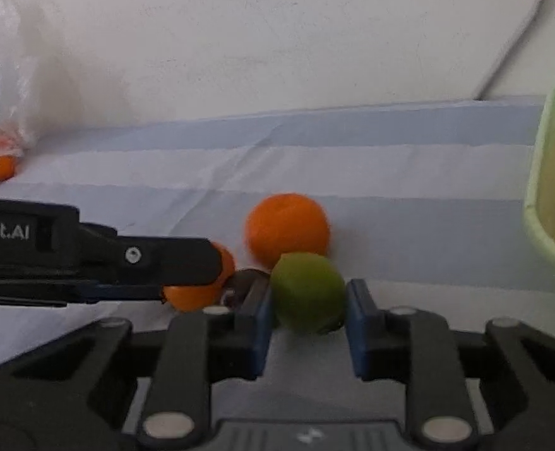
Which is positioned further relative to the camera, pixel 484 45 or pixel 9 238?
pixel 484 45

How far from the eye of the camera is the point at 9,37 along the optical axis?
1.462ft

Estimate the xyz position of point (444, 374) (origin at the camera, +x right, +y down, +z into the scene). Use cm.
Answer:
(2.7, 2.5, 7.1)

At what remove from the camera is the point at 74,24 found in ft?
1.384

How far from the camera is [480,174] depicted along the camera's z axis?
230 mm

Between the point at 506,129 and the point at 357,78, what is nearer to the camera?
the point at 506,129

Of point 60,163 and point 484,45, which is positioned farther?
point 60,163

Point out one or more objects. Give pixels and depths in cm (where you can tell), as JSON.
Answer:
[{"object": "green tomato", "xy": [307, 300], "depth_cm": 14.2}, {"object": "small dark fruit", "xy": [246, 283]}, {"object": "small orange fruit", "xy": [1, 167], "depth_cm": 45.0}]

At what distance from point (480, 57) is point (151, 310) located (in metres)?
0.269

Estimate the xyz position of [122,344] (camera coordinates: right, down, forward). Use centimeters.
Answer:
(-3.0, 2.3, 8.4)

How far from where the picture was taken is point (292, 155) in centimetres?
31.0

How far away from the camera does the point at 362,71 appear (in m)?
0.343

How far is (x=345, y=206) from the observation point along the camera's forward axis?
0.241 metres

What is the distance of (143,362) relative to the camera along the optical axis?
0.288 ft

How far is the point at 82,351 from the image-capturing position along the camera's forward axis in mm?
81

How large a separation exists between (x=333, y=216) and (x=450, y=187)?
6.2 centimetres

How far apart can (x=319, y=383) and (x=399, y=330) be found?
0.228 feet

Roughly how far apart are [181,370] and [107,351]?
0.016m
